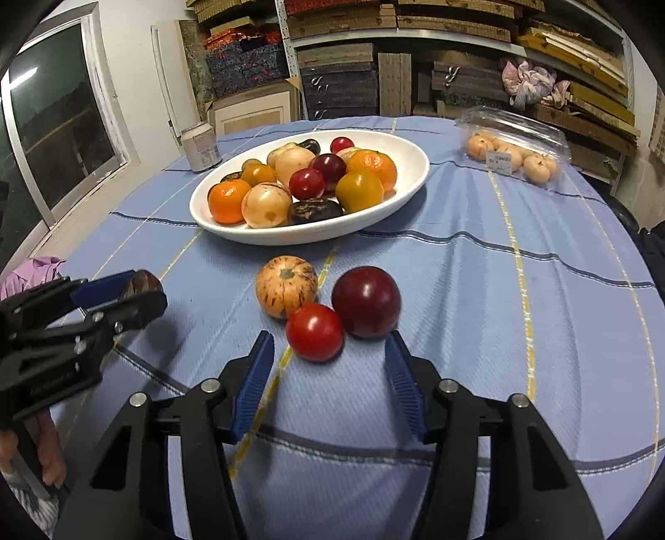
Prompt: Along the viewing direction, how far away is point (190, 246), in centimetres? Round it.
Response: Maybe 24 centimetres.

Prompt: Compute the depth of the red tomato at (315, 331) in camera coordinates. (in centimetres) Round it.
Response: 13 centimetres from the camera.

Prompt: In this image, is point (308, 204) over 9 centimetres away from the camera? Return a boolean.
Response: True

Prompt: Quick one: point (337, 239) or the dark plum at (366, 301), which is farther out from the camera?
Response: Point (337, 239) is farther.

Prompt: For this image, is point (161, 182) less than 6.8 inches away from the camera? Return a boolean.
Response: False

